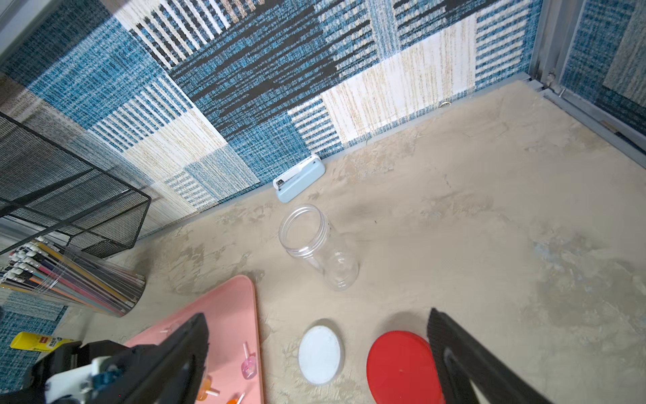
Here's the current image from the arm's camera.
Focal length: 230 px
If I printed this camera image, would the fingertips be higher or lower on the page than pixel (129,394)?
Higher.
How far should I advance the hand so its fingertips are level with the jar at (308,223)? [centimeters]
About 14.6cm.
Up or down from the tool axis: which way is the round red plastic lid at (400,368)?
Down.
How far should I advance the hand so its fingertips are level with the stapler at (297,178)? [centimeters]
About 34.5cm.
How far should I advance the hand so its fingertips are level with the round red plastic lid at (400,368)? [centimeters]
About 6.0cm.
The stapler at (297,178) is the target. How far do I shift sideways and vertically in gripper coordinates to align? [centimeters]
Left: 4.6cm, then down: 7.4cm.
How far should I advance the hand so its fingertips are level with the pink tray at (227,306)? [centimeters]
About 19.2cm.
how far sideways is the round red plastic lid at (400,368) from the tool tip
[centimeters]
Right: 7.4cm.
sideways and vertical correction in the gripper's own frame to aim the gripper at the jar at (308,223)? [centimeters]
Left: 1.3cm, then down: 4.3cm.
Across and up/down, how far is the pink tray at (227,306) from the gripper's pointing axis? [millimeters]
Left: 150mm, then down: 219mm.
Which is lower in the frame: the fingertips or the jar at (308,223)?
The fingertips.
